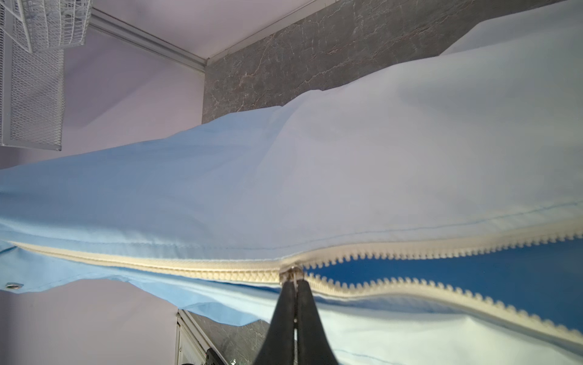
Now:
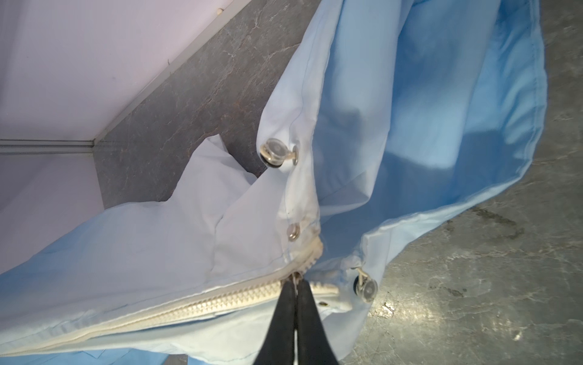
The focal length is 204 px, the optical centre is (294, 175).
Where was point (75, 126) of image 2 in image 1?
[204, 37]
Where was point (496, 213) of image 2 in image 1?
out of view
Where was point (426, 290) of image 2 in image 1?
out of view
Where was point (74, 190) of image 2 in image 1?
[180, 103]
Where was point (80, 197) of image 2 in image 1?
[182, 111]
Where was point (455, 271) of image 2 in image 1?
out of view
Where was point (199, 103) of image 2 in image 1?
[400, 32]
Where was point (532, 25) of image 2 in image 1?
out of view
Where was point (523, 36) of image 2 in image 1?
out of view
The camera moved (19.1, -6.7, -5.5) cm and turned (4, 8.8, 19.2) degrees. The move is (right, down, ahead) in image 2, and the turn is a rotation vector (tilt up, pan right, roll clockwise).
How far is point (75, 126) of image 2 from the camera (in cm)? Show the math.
Same point in image 1: (204, 37)
Lens distortion: small, but non-square pixels can throw off triangulation
Depth by eye: about 54.5 cm
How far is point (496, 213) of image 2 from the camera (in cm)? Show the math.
Same point in image 1: out of view, so can't triangulate
Depth by eye: about 16.6 cm
